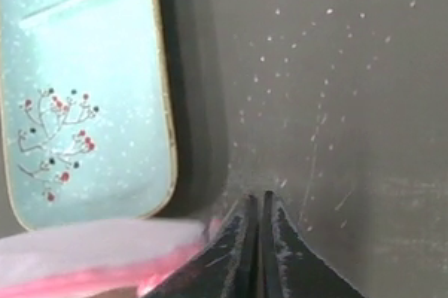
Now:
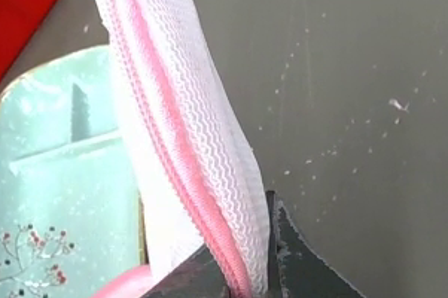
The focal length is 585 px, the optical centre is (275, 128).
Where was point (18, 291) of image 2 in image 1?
[48, 160]
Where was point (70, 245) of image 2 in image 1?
[95, 108]
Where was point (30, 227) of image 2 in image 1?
[51, 91]
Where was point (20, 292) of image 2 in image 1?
[50, 161]
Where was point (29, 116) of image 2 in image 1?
out of view
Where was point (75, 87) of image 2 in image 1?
out of view
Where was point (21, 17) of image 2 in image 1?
out of view
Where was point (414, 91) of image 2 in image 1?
out of view
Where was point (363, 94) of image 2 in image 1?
out of view
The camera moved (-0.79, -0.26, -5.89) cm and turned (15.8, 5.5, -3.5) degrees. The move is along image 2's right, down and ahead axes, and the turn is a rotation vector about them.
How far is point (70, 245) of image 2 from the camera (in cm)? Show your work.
Same point in image 1: (95, 108)
Lens distortion: small
Without the rotation = (95, 108) rotated by (-15.8, -5.5, 3.5) degrees = (22, 261)
Shift in x = 22 − 70 = -48 px
Pixels from centre = 22 − 275 = -253 px
Depth = (focal length × move right − pixels from centre × move ahead) ÷ shift = (585 × (-0.79) − (-253) × (-5.89)) ÷ (-48) = (-462.15 − 1490.17) ÷ (-48) = -1952.32 ÷ (-48) = 40.7 cm
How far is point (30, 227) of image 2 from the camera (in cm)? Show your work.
Same point in image 1: (51, 91)
Lens distortion: small
Without the rotation = (51, 91) rotated by (-15.8, -5.5, 3.5) degrees = (-23, 240)
Shift in x = -23 − 30 = -53 px
Pixels from centre = -23 − 275 = -298 px
Depth = (focal length × move right − pixels from centre × move ahead) ÷ shift = (585 × (-0.79) − (-298) × (-5.89)) ÷ (-53) = (-462.15 − 1755.22) ÷ (-53) = -2217.37 ÷ (-53) = 41.8 cm
